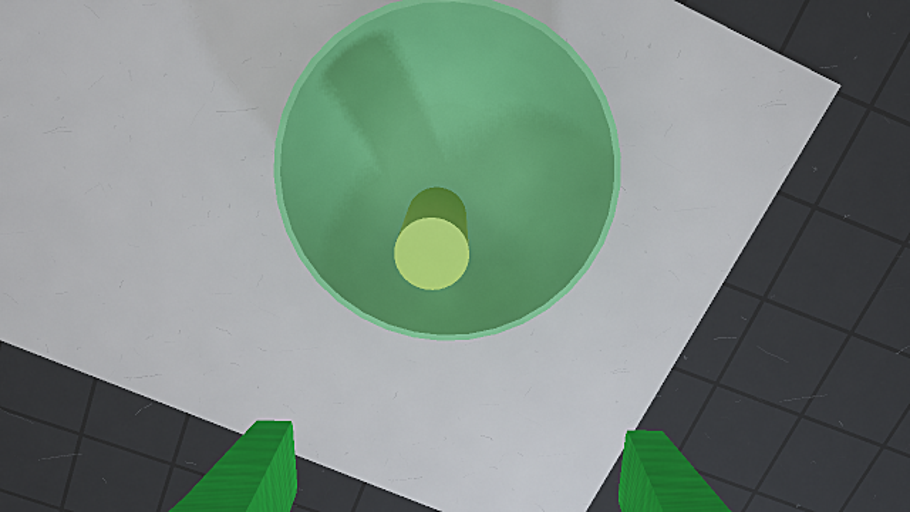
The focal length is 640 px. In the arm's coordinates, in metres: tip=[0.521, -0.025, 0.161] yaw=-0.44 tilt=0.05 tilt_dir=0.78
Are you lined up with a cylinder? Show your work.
Cylinder: pixel (432, 239)
Going straight down, the gripper lands at: (456, 258)
Gap right in the image ≈ -0.011 m
Gap up in the image ≈ 0.008 m
Image right, in the arm's axes = (cos(yaw), sin(yaw)) = (cos(-0.44), sin(-0.44)) = (0.905, -0.426)
Image up, in the arm's axes = (-sin(yaw), cos(yaw)) = (0.426, 0.905)
Move = gap right × image right + gap up × image up = -0.011 × (0.905, -0.426) + 0.008 × (0.426, 0.905) = (-0.007, 0.012) m
Goal = tip + move = (0.521, -0.025) + (-0.007, 0.012) = (0.514, -0.013) m
Distance to move = √((-0.007)² + 0.012²) = 0.014 m
Lined up (within 0.02 m)? 0.014 < 0.02, so yes
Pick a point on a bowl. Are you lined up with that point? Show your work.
Bowl: pixel (458, 132)
Going straight down, the gripper lands at: (456, 258)
Gap right in the image ≈ 0.000 m
Gap up in the image ≈ 0.047 m
Image right, in the arm's axes = (cos(yaw), sin(yaw)) = (cos(-0.44), sin(-0.44)) = (0.905, -0.426)
Image up, in the arm's axes = (-sin(yaw), cos(yaw)) = (0.426, 0.905)
Move = gap right × image right + gap up × image up = 0.000 × (0.905, -0.426) + 0.047 × (0.426, 0.905) = (0.020, 0.043) m
Goal = tip + move = (0.521, -0.025) + (0.020, 0.043) = (0.541, 0.018) m
Distance to move = √(0.020² + 0.043²) = 0.047 m
Lined up (within 0.02 m)? 0.047 ≥ 0.02, so no
